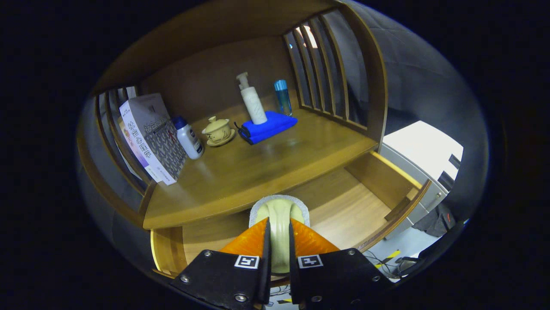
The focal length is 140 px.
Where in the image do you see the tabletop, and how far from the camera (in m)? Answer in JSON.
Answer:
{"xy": [258, 168], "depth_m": 0.239}

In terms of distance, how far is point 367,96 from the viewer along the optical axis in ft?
2.347

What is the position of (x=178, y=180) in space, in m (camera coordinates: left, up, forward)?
(0.229, -0.052, 0.261)

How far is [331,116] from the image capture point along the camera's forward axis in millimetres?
328

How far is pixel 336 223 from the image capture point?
21.9 centimetres

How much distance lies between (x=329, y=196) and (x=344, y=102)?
23.6 centimetres

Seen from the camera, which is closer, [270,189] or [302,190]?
[270,189]

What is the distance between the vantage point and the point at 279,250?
96mm

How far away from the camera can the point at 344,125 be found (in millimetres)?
295

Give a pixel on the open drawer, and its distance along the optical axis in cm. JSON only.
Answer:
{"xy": [343, 206], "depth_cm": 24.3}

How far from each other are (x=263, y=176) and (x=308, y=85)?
323 millimetres

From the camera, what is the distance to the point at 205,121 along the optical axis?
39.4 centimetres

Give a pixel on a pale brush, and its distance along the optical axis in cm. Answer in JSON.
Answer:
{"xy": [279, 215], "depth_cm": 13.5}

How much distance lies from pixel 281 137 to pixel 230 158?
123 millimetres

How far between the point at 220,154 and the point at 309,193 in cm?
22.7

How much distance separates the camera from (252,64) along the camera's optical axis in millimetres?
334

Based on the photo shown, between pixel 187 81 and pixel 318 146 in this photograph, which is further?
pixel 187 81

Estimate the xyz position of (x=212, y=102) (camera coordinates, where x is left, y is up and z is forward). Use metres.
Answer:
(0.207, 0.206, 0.368)

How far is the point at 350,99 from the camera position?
34.18 inches

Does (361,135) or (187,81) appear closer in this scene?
(361,135)
